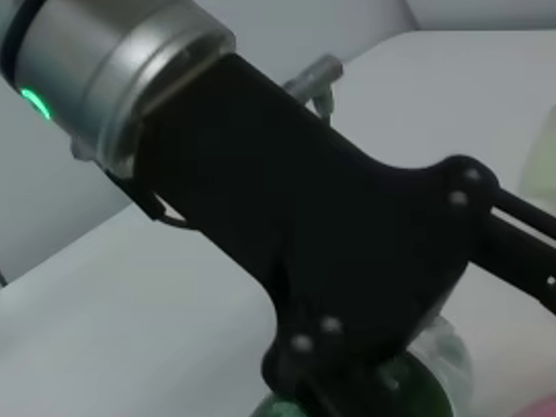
> I want to know how far the surface at (458, 370) is from the camera.
~0.441 m
> I want to know how far the surface at (103, 62) is from the camera.
~0.366 m
> I want to know how far the surface at (7, 335) is from the camera.
~0.765 m
